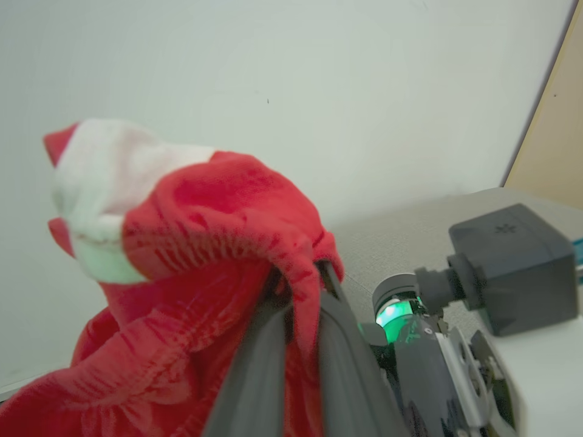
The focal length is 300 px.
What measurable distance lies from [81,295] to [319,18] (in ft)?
2.39

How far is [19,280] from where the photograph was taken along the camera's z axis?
0.48 m

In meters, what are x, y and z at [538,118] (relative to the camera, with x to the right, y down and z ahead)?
(1.109, -0.453, 1.300)

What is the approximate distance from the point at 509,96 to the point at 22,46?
155.6cm

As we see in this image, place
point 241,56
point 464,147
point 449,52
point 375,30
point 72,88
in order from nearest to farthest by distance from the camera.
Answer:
point 72,88, point 241,56, point 375,30, point 449,52, point 464,147

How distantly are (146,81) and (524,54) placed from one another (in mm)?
1429

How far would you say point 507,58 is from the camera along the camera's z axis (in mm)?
1102

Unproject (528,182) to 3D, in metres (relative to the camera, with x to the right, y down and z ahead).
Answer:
(1.112, -0.171, 1.361)

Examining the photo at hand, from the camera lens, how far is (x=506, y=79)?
3.799 feet

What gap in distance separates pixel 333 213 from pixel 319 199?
104 millimetres

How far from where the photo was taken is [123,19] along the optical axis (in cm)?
44.1

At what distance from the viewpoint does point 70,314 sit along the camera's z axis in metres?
0.55

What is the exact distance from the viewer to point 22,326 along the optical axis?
507 mm

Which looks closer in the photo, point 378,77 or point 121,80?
point 121,80

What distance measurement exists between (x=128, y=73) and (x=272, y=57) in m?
0.27

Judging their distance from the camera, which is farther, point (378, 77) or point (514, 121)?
point (514, 121)

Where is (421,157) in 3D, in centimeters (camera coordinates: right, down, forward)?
(44.8, -21.1, 102.5)

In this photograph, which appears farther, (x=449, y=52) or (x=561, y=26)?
(x=561, y=26)

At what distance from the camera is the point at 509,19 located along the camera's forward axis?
1.01 m

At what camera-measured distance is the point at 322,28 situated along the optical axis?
63.3 centimetres

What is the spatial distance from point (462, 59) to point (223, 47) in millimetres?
801

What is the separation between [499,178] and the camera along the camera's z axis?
151.5 cm

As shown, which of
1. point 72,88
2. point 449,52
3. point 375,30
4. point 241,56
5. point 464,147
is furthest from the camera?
point 464,147
